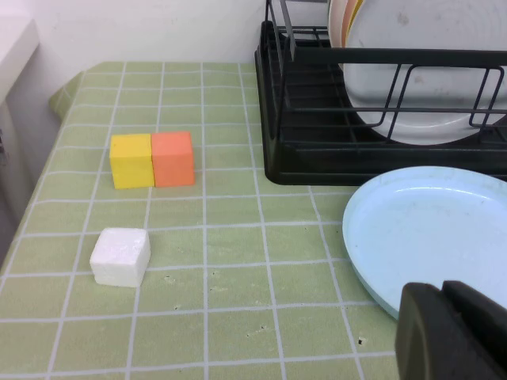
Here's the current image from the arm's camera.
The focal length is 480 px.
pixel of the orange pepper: not in view
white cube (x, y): column 120, row 256
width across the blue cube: not found
